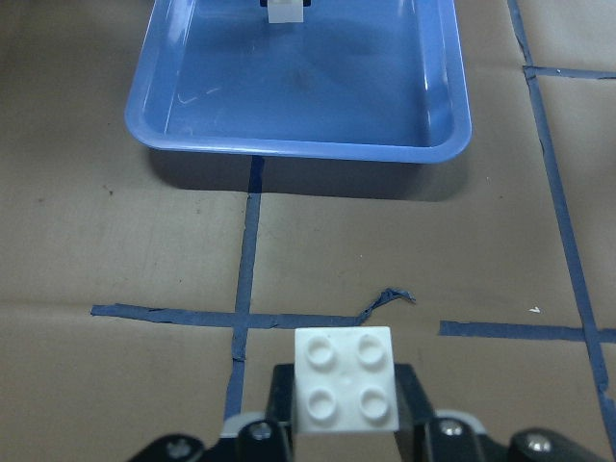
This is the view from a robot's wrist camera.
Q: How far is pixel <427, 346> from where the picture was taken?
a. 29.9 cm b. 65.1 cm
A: a
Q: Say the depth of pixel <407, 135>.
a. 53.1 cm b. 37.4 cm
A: b
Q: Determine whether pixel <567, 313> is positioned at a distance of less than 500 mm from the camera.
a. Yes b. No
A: a
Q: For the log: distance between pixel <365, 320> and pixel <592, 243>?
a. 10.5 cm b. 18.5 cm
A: b
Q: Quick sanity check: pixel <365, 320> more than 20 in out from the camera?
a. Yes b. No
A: b
